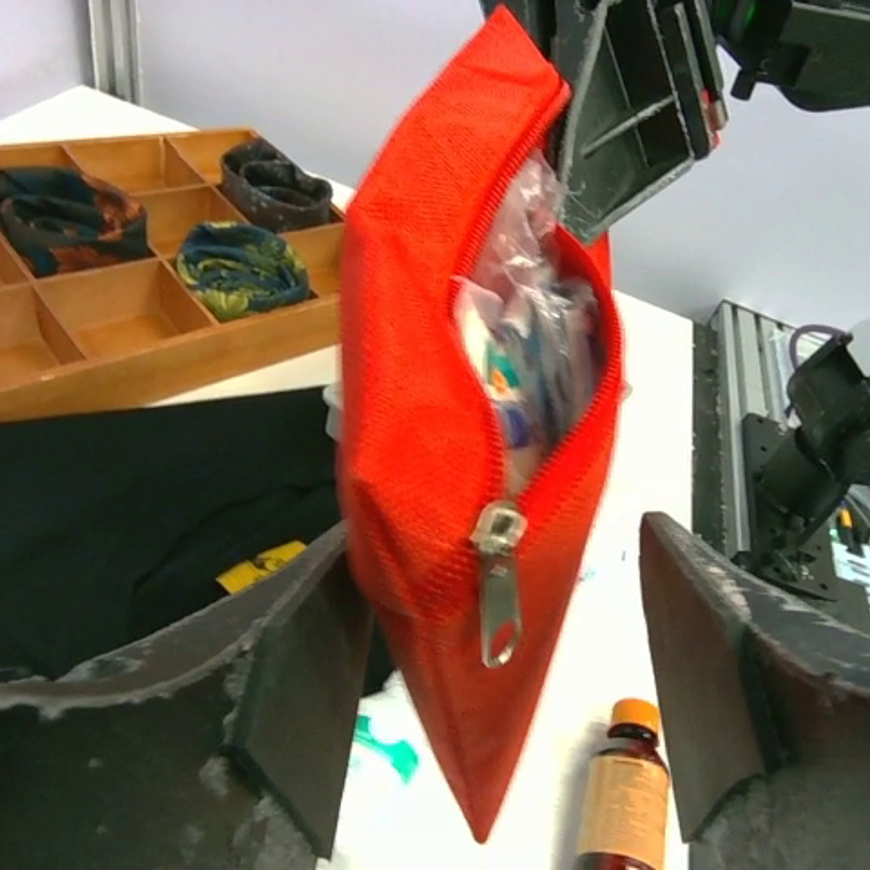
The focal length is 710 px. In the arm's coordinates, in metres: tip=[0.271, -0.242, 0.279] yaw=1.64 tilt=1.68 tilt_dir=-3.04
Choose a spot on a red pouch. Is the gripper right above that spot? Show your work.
Red pouch: pixel (423, 457)
Spot straight below the gripper: (505, 525)
Gap right in the image ≈ -0.022 m
Gap up in the image ≈ -0.019 m (as if seen from straight overhead; perspective puts the point's pixel above the landing spot)
Image right, in the arm's axes = (cos(yaw), sin(yaw)) = (cos(1.64), sin(1.64)) = (-0.069, 0.998)
Image up, in the arm's axes = (-sin(yaw), cos(yaw)) = (-0.998, -0.069)
Move = gap right * image right + gap up * image up = -0.022 * (-0.069, 0.998) + (-0.019) * (-0.998, -0.069) = (0.020, -0.021) m
New position = tip + move = (0.271, -0.242) + (0.020, -0.021) = (0.291, -0.263) m
Distance to move = sqrt(0.020^2 + (-0.021)^2) = 0.029 m
Lined up (within 0.02 m)? 0.029 >= 0.02, so no
